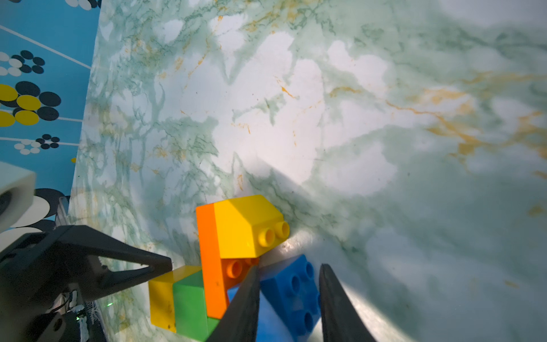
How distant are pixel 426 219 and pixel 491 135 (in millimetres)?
39

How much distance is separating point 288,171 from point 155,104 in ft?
0.620

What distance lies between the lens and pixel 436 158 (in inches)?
3.32

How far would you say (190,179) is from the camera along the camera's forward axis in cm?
17.6

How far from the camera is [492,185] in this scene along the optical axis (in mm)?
75

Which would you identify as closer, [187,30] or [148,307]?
[187,30]

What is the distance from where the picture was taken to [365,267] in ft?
0.320

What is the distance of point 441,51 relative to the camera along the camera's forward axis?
84 millimetres

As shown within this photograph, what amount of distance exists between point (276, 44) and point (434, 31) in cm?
8.8

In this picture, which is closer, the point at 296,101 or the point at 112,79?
the point at 296,101

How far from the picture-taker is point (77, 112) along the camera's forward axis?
16.31 inches

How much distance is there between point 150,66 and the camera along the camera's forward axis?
227 mm

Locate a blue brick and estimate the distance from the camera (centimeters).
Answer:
(293, 287), 9.5 centimeters

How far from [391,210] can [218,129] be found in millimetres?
134

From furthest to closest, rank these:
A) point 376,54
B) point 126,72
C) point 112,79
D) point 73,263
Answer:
point 112,79
point 126,72
point 73,263
point 376,54

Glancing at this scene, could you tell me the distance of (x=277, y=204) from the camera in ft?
0.413

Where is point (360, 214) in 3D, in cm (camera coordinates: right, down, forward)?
(4.0, 2.3, 9.9)

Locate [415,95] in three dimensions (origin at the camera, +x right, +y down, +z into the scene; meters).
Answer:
(0.061, -0.031, 0.089)
